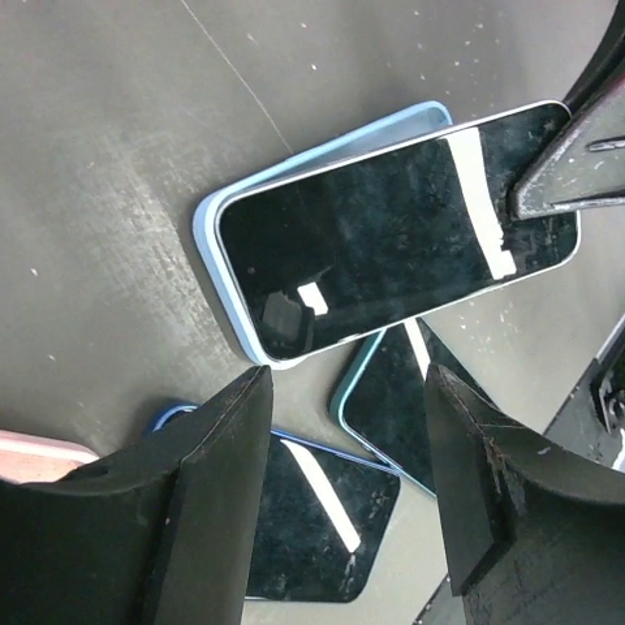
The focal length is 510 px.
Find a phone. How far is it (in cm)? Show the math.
Location: (341, 250)
Opposite edges: (379, 150), (432, 309)
Apparent span = sqrt((432 - 379)^2 + (309 - 150)^2) = 168 px
Physical span: about 7.0 cm
Depth = focal length * physical span / apparent span = 510 * 7.0 / 168 = 21.2 cm
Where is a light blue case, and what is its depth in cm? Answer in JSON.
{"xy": [425, 117], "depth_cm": 25.6}
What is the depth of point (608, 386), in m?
0.436
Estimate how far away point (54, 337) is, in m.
0.163
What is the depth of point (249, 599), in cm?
21.4
